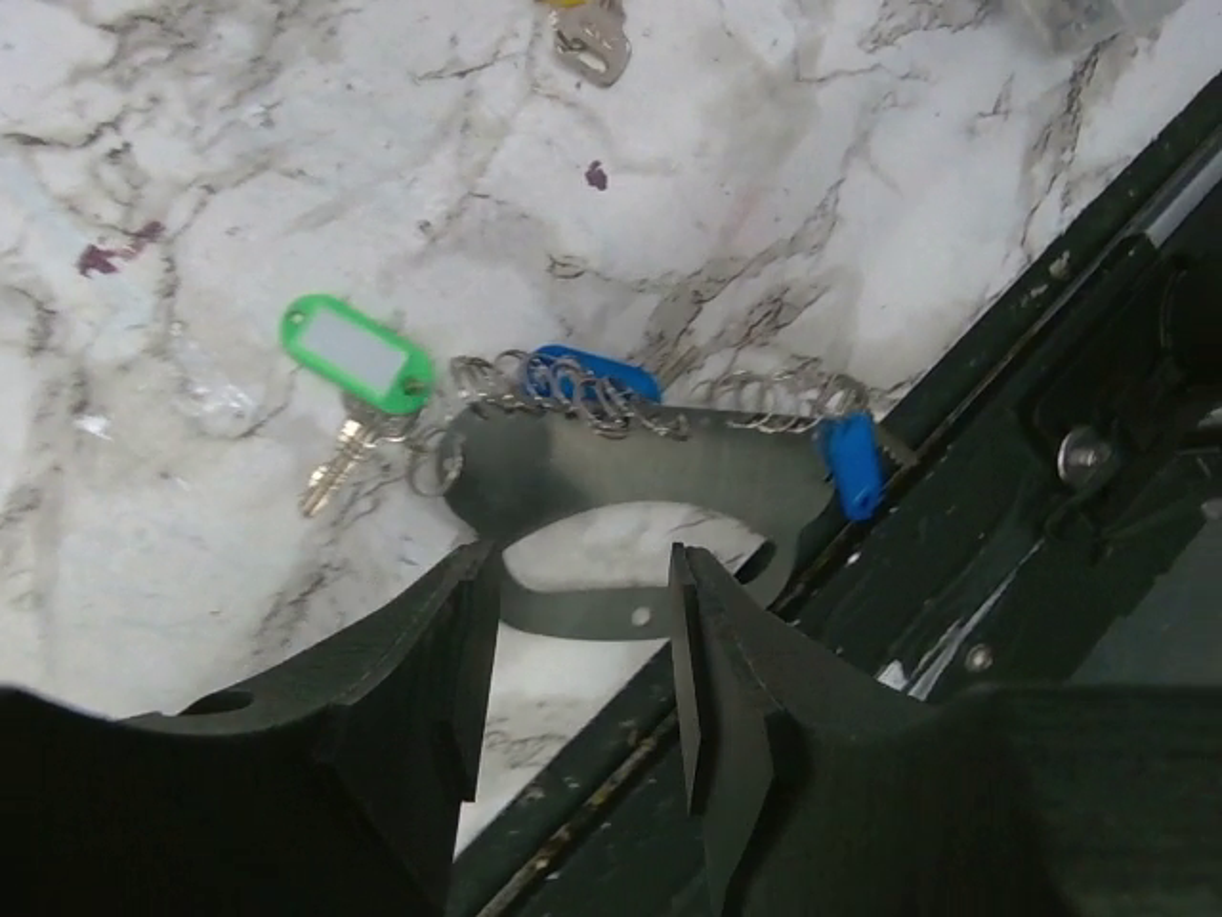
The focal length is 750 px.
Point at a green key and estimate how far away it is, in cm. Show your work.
Pixel: (333, 339)
Edges: (286, 311), (426, 396)
Span in pixels = √((426 − 286)² + (396 − 311)²) = 164 px
Actual span ≈ 4.8 cm
Distance = focal length × actual span ÷ span in pixels = 750 × 4.8 ÷ 164 = 22.0 cm
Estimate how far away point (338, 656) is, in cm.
8.8
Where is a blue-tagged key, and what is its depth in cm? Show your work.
Pixel: (846, 438)
Edges: (841, 419), (870, 518)
Span in pixels = √((870 − 841)² + (518 − 419)²) = 103 px
Actual span ≈ 4.2 cm
Distance = focal length × actual span ÷ span in pixels = 750 × 4.2 ÷ 103 = 30.6 cm
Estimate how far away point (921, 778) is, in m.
0.041
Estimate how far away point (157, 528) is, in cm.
21.8
